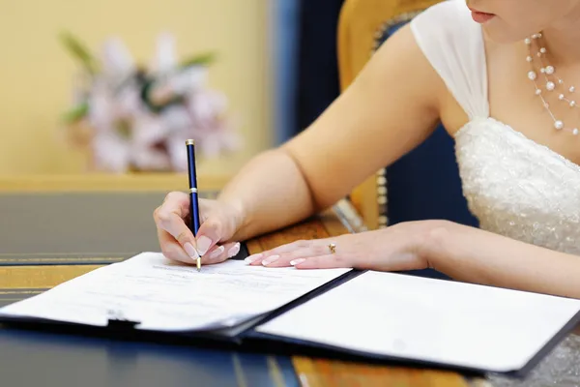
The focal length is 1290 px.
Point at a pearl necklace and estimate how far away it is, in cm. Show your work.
Location: (549, 81)
Edge pixels: (530, 37), (574, 134)
Size in the image = sqrt((574 - 530)**2 + (134 - 37)**2) = 107 px
Actual size ~ 12.4 cm
Depth = focal length * actual size / size in the image = 1290 * 12.4 / 107 = 149.5 cm
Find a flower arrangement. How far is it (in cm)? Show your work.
Location: (146, 108)
Edge pixels: (74, 91), (239, 137)
Size in the image = sqrt((239 - 74)**2 + (137 - 91)**2) = 171 px
Actual size ~ 31.2 cm
Depth = focal length * actual size / size in the image = 1290 * 31.2 / 171 = 235.4 cm
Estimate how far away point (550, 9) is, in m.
1.347
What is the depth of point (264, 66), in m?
2.755
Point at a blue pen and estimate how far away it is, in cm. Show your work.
Location: (193, 192)
Edge pixels: (189, 139), (198, 270)
Size in the image = sqrt((198 - 189)**2 + (270 - 139)**2) = 131 px
Actual size ~ 13.6 cm
Depth = focal length * actual size / size in the image = 1290 * 13.6 / 131 = 133.9 cm
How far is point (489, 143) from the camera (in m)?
1.490
